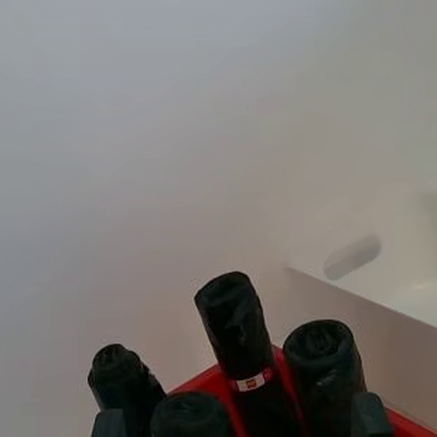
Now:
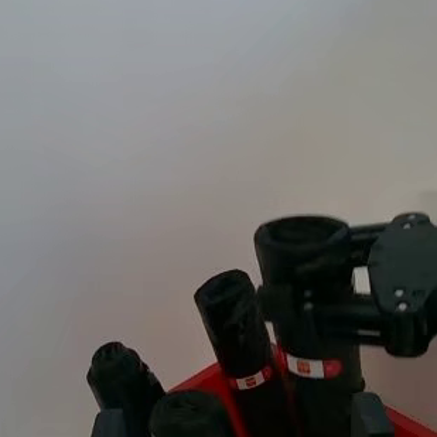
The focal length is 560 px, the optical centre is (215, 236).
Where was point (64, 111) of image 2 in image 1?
[65, 113]
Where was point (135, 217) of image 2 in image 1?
[135, 218]
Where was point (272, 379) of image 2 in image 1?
[272, 381]
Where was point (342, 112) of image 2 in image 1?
[343, 114]
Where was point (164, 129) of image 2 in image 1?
[165, 131]
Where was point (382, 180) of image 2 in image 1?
[382, 181]
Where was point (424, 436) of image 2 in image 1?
[424, 436]
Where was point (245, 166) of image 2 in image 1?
[245, 167]
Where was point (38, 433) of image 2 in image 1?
[39, 434]
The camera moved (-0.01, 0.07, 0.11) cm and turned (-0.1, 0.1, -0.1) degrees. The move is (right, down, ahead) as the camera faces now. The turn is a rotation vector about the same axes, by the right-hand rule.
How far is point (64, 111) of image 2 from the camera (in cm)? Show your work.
Same point in image 1: (65, 113)
Lens distortion: small
Without the rotation = (65, 113) rotated by (0.1, -0.1, 0.1) degrees = (64, 112)
Disparity in y = 112 - 111 = 1 px, too small to triangulate
Estimated depth ≈ 47.4 cm
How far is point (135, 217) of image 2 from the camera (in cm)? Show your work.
Same point in image 1: (135, 218)
Lens distortion: small
Without the rotation = (135, 218) rotated by (0.1, -0.1, 0.1) degrees = (134, 217)
Disparity in x = 134 - 135 = -1 px, too small to triangulate
Estimated depth ≈ 52.1 cm
